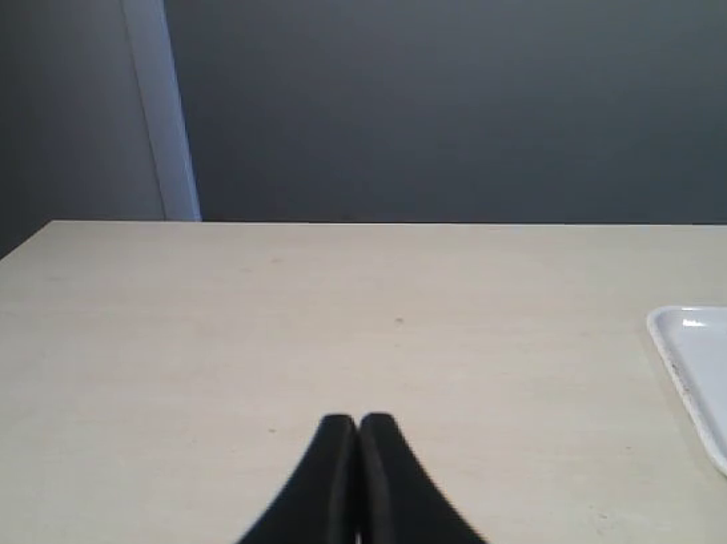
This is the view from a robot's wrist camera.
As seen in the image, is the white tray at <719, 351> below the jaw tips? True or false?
False.
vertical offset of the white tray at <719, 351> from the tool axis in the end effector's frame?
Down: 134 millimetres.
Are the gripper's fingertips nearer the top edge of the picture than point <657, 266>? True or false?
False.
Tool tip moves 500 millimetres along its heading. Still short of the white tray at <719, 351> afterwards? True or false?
False.
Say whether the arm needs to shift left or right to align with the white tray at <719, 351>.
Right.
